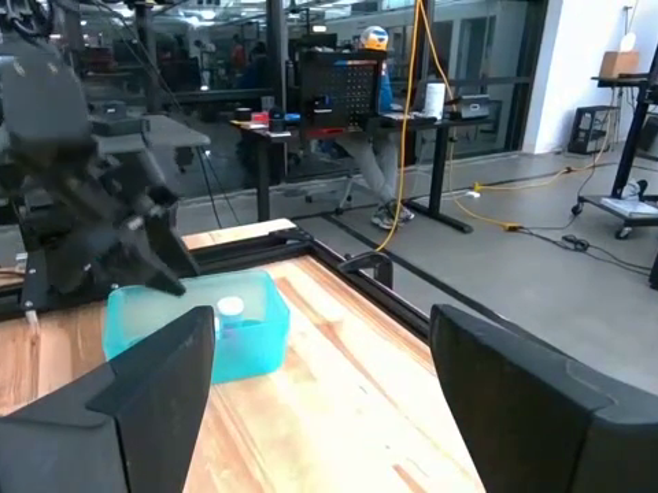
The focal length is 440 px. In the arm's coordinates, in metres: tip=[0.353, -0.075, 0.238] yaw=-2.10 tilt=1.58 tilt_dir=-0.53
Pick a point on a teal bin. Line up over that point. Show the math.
Teal bin: at (144, 308)
Spot straight below the gripper: below the image
Gap right in the image ~ -0.173 m
Gap up in the image ~ 0.339 m
Image right, in the arm's axes = (cos(yaw), sin(yaw)) = (cos(-2.10), sin(-2.10)) = (-0.505, -0.863)
Image up, in the arm's axes = (-sin(yaw), cos(yaw)) = (0.863, -0.505)
Move = gap right * image right + gap up * image up = -0.173 * (-0.505, -0.863) + 0.339 * (0.863, -0.505) = (0.380, -0.022) m
New position = tip + move = (0.353, -0.075) + (0.380, -0.022) = (0.733, -0.097) m
Distance to move = sqrt(0.380**2 + (-0.022)**2) = 0.381 m
Lined up before moving (within 0.02 m)? 0.381 >= 0.02, so no
